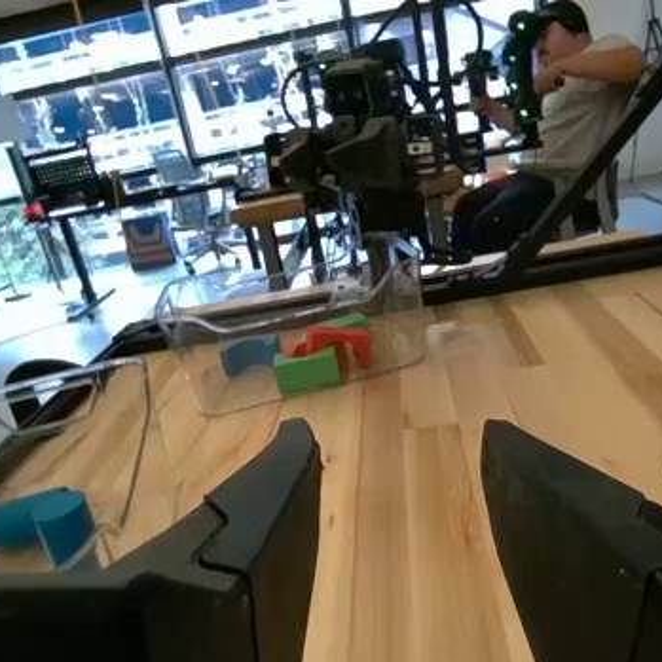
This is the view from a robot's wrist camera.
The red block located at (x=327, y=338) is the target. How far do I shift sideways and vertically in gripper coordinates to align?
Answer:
2.5 centimeters left; 11.3 centimeters down
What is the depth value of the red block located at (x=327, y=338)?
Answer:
about 51.6 centimeters
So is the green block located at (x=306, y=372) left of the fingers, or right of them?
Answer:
left
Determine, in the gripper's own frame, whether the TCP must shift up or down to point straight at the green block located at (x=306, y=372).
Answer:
down
